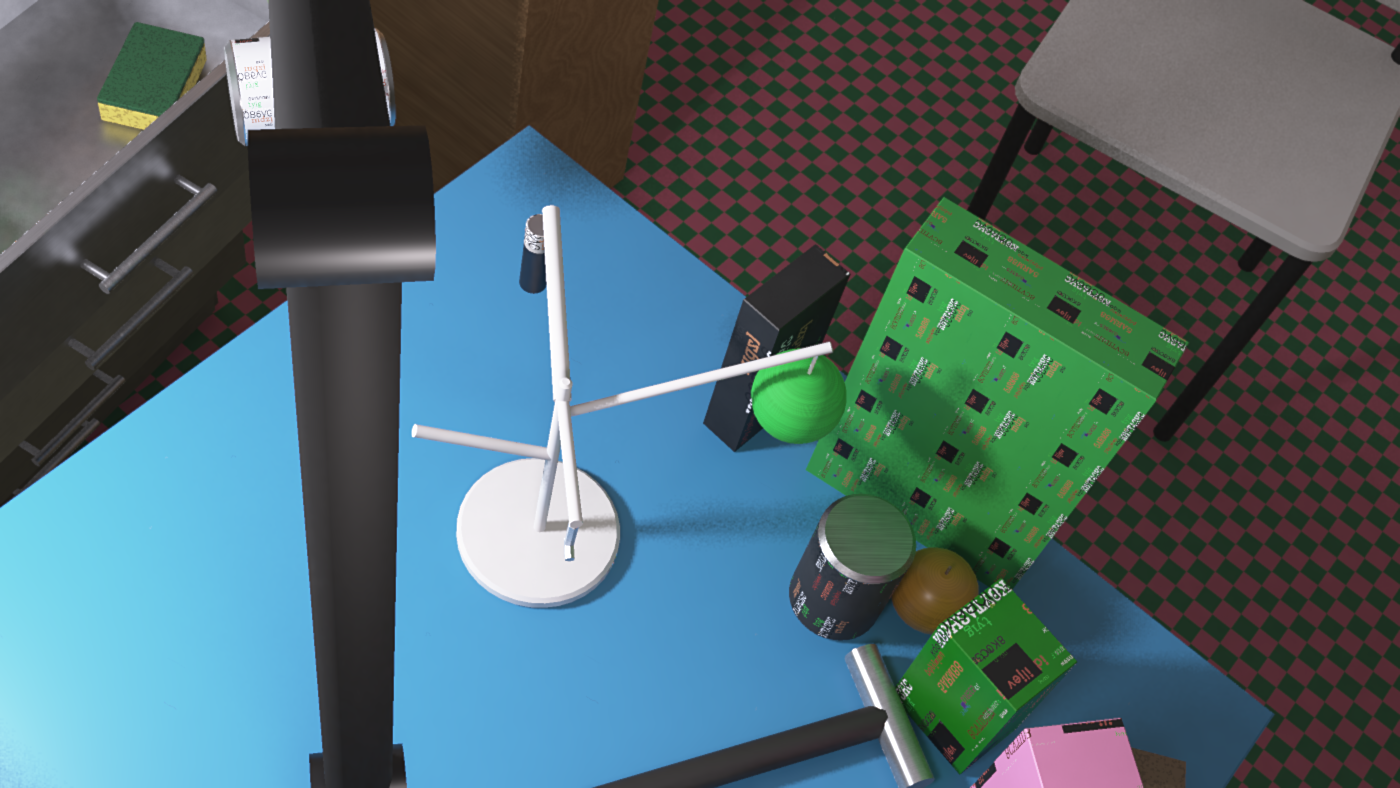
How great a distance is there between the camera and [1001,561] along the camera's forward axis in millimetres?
1269

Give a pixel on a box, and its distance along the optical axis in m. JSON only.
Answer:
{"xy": [771, 331], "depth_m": 1.191}

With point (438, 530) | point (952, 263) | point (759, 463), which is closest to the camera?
point (952, 263)

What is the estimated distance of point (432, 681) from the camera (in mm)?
1183

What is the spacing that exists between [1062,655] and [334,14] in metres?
0.723

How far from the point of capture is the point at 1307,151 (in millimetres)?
2026

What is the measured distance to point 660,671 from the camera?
3.995ft

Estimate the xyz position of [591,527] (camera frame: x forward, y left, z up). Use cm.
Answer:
(125.7, 8.4, -10.4)

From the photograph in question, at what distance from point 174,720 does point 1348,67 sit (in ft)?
5.586

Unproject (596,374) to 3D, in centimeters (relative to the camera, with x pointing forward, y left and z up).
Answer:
(135.0, 8.6, 1.6)

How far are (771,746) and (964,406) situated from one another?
283mm

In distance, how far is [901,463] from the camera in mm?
1253

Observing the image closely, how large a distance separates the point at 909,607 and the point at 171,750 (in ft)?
1.791

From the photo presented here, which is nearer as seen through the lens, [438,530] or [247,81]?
[247,81]

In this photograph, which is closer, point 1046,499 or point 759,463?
point 1046,499

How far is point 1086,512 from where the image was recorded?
2.235 metres

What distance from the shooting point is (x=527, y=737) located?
3.848 ft

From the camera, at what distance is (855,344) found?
7.620 feet
